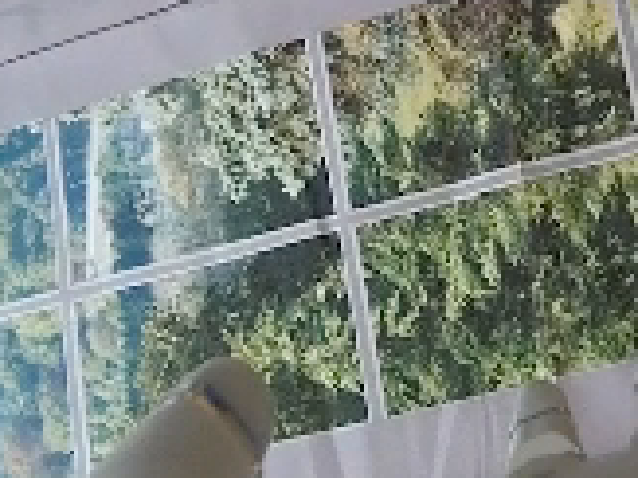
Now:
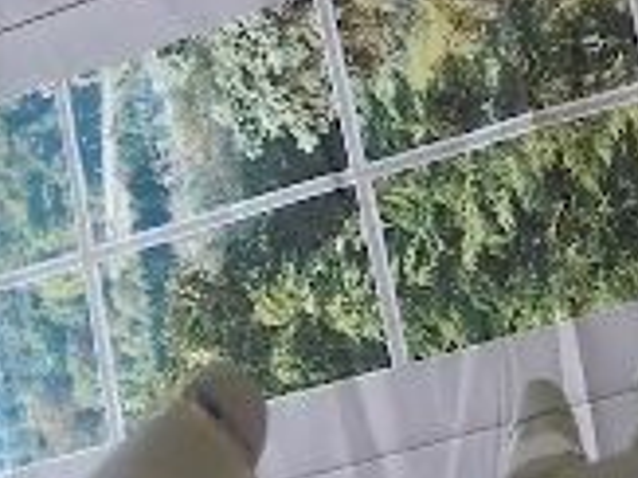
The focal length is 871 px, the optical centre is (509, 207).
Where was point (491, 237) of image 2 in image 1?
[475, 289]
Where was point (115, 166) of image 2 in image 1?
[99, 204]
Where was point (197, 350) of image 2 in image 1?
[171, 396]
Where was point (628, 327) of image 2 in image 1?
[611, 382]
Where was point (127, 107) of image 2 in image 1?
[114, 146]
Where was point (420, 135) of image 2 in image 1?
[407, 182]
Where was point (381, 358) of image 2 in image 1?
[358, 411]
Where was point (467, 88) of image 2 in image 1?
[456, 137]
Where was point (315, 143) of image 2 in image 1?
[299, 187]
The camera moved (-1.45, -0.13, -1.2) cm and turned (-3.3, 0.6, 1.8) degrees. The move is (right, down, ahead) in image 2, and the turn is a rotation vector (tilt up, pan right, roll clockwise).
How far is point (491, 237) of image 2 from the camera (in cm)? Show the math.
Match in image 1: (475, 289)
Lens distortion: small, but non-square pixels can throw off triangulation
Estimated depth ~ 55.1 cm
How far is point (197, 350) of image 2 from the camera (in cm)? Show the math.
Match in image 1: (171, 396)
Lens distortion: small, but non-square pixels can throw off triangulation
Estimated depth ~ 57.4 cm
